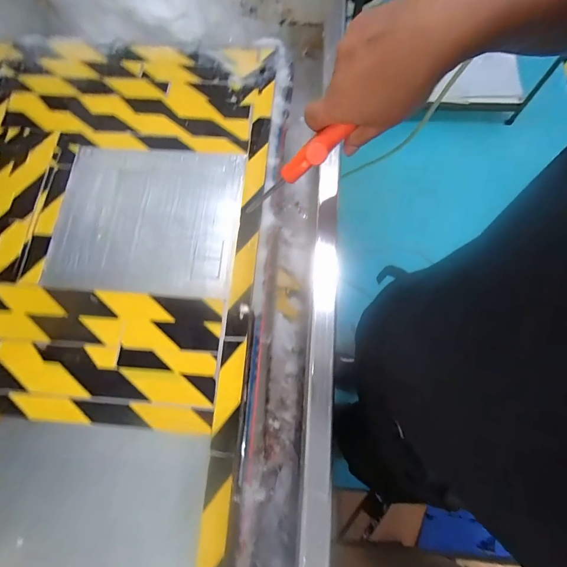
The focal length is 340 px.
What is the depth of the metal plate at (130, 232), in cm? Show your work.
Edge pixels: (55, 226), (239, 224)
Real size ≈ 28.5 cm
Apparent size = √((239 − 55)² + (226 − 224)²) = 184 px
Distance from the camera = focal length × real size / apparent size = 340 × 28.5 / 184 = 52.7 cm
